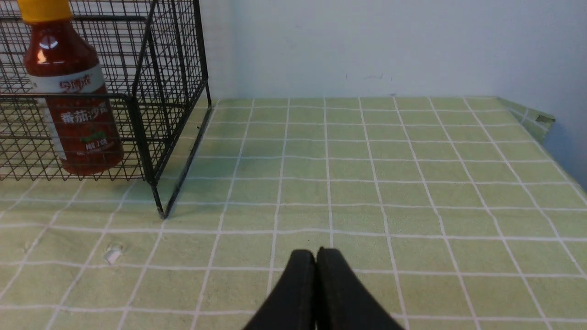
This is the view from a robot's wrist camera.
The z-distance from the camera to the spot at 274,112 is 540 mm.
In the real scene, the spot at 478,205 and the spot at 274,112 are separated by 270 mm, point to point.
The image puts the spot at 168,174 at a depth of 422 mm.
Between the spot at 478,205 and the spot at 106,52, the one closer to the camera is the spot at 478,205.
Along the camera's viewing axis, the spot at 434,123 is 521 mm out.
